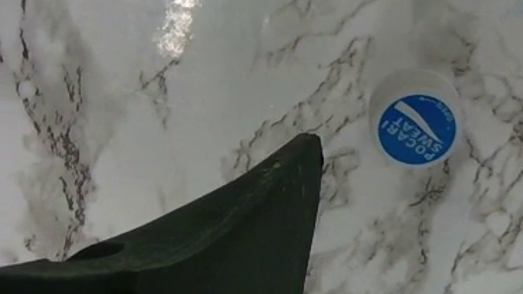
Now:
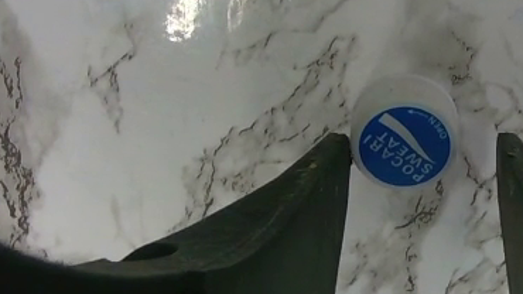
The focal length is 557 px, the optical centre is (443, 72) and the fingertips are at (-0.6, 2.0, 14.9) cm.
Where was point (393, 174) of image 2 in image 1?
[408, 154]
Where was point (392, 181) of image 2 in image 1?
[407, 160]
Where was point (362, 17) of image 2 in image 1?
[376, 20]
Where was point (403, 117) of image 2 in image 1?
[416, 103]
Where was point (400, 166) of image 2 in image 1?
[414, 146]
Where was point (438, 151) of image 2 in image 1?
[446, 133]
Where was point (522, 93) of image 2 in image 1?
[515, 82]
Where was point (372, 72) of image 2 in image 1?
[386, 68]
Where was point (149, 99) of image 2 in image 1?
[192, 100]
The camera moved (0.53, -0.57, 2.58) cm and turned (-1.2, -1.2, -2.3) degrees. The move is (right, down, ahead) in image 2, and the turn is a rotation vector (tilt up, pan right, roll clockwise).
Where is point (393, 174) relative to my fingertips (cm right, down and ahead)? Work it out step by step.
In image 1: (408, 154)
Lens distortion: small
With the camera's turn undone = (408, 154) rotated by (1.2, 1.2, 2.3) degrees = (417, 141)
Disparity in y = 141 - 174 = -33 px
Pixels from centre = 141 - 72 = 69 px
Depth = (focal length × move down - pixels from centre × move ahead) / disparity = (557 × (-0.57) - 69 × 2.58) / (-33) = (-317.49 - 178.02) / (-33) = -495.51 / (-33) = 15.0 cm
Right of the camera = (x - centre x) × depth / focal length = (393 - 443) × 15.0 / 557 = -1.3 cm
Down from the camera = (y - centre y) × depth / focal length = (174 - 72) × 15.0 / 557 = 2.7 cm
Offset = (right, down, depth) - fingertips = (-1.3, 2.7, 15.0) - (-0.6, 2.0, 14.9) = (-0.7, 0.7, 0.1) cm
If I closed now, would that point be between the fingertips? yes
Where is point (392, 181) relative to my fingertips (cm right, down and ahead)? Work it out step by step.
In image 1: (407, 160)
Lens distortion: small
With the camera's turn undone = (407, 160) rotated by (1.2, 1.2, 2.3) degrees = (416, 147)
Disparity in y = 147 - 181 = -34 px
Pixels from centre = 147 - 72 = 75 px
Depth = (focal length × move down - pixels from centre × move ahead) / disparity = (557 × (-0.57) - 75 × 2.58) / (-34) = (-317.49 - 193.5) / (-34) = -510.99 / (-34) = 15.0 cm
Right of the camera = (x - centre x) × depth / focal length = (392 - 443) × 15.0 / 557 = -1.4 cm
Down from the camera = (y - centre y) × depth / focal length = (181 - 72) × 15.0 / 557 = 2.9 cm
Offset = (right, down, depth) - fingertips = (-1.4, 2.9, 15.0) - (-0.6, 2.0, 14.9) = (-0.8, 0.9, 0.1) cm
If I closed now, would that point be between the fingertips? yes
